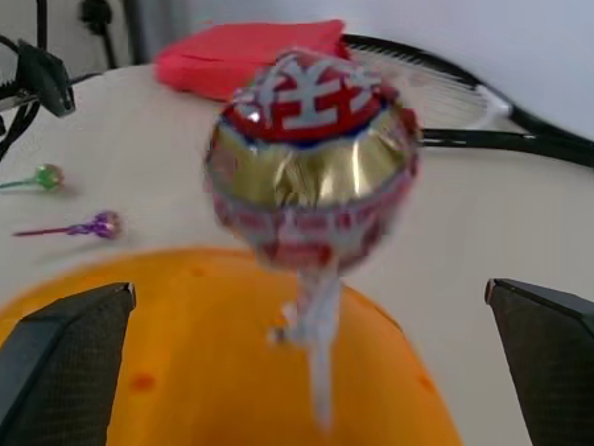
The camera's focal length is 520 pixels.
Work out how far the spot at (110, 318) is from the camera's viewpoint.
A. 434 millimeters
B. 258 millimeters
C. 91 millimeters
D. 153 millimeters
C.
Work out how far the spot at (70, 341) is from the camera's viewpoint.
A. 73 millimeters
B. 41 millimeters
A.
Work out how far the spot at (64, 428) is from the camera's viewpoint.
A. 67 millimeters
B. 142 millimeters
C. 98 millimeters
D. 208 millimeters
A.
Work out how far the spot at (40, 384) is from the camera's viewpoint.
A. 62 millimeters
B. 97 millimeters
A.
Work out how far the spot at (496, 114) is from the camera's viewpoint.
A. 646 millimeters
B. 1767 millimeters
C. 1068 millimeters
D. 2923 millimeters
A.
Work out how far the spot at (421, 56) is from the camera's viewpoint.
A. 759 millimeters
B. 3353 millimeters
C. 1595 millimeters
A.
